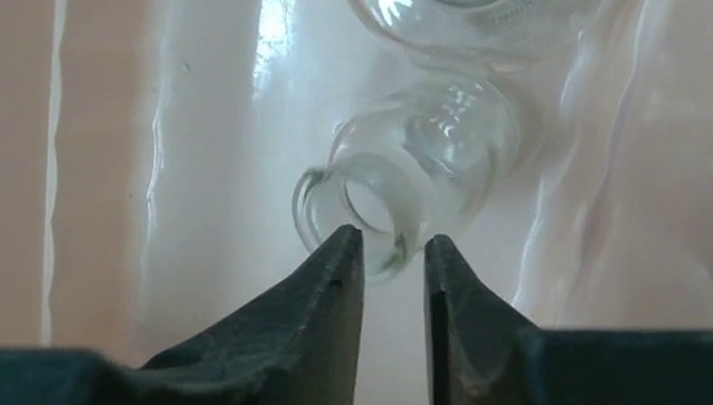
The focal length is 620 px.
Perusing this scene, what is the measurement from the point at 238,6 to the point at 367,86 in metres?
0.057

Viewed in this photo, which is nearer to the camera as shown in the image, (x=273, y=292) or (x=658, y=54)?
(x=273, y=292)

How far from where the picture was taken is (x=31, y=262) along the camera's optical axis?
0.229 m

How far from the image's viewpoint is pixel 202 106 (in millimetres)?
247

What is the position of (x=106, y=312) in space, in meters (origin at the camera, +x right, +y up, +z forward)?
(-0.102, -0.045, 0.269)

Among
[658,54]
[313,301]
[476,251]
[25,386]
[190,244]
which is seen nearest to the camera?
[25,386]

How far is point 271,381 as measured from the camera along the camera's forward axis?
0.069 meters

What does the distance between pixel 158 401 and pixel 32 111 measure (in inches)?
7.53

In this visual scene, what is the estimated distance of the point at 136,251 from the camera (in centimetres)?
27.1

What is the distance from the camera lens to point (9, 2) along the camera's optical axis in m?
0.188

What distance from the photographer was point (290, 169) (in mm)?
245

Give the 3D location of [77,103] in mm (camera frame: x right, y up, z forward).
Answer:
(-97, 35, 226)

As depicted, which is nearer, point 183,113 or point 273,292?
point 273,292

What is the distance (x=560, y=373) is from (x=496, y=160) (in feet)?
0.624

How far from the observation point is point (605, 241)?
0.209 m

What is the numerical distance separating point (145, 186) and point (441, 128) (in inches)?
4.94

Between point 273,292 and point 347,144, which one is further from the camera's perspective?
point 347,144

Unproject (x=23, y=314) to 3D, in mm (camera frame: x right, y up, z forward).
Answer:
(-116, -39, 232)

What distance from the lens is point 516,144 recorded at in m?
0.217

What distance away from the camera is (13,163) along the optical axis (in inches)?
8.22

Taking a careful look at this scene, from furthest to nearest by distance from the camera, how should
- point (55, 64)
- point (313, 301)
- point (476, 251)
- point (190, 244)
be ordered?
point (190, 244) → point (476, 251) → point (55, 64) → point (313, 301)

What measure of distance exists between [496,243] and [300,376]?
15.8 cm

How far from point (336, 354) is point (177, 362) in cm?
4.7
